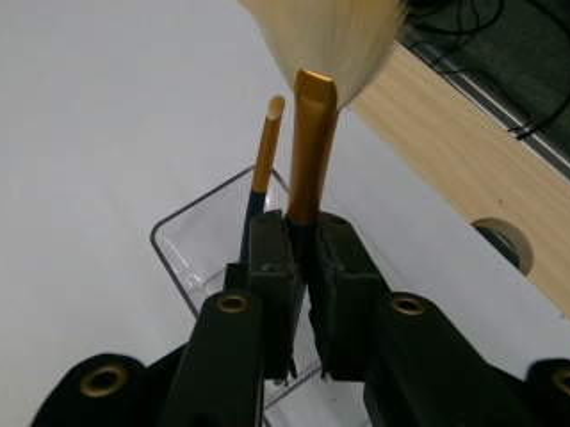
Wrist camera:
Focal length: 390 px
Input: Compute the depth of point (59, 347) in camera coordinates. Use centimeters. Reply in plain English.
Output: Judging by eye, point (59, 347) is 23.3cm from the camera.
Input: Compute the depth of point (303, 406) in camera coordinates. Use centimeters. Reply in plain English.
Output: Judging by eye, point (303, 406) is 22.1cm from the camera.
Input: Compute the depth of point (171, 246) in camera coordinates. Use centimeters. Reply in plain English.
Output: Judging by eye, point (171, 246) is 25.8cm from the camera.
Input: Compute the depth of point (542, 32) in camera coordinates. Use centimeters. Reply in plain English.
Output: Judging by eye, point (542, 32) is 151.8cm from the camera.
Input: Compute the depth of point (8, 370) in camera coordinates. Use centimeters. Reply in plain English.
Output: Judging by eye, point (8, 370) is 22.8cm from the camera.
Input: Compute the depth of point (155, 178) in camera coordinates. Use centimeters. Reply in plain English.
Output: Judging by eye, point (155, 178) is 28.0cm from the camera.
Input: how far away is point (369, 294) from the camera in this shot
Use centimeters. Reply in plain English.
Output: The camera is separated from point (369, 294) by 7.8cm.
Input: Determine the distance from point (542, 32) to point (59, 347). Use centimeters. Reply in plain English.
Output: Measured in 3D, the distance from point (542, 32) to point (59, 347) is 185.8cm.
